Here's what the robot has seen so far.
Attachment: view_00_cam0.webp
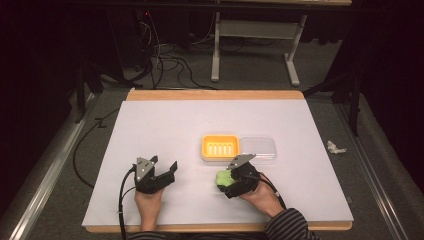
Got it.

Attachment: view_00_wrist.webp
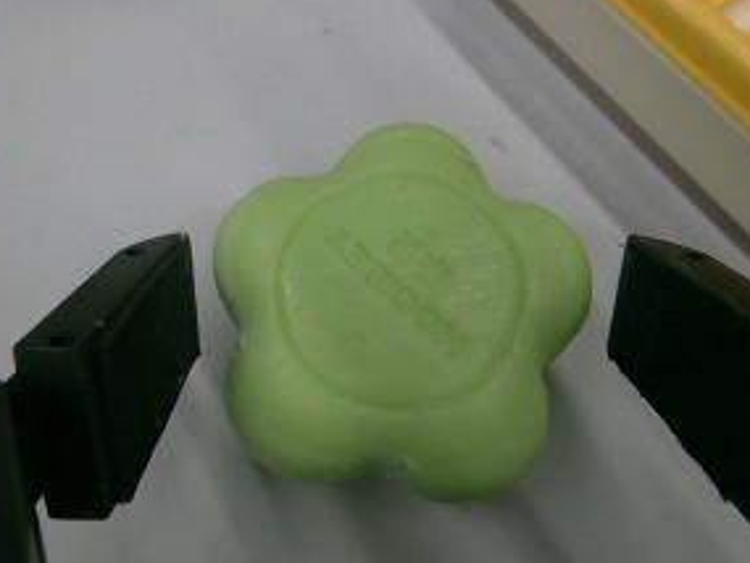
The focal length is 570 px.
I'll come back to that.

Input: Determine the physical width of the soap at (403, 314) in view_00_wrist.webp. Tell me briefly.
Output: Around 0.060 m across.
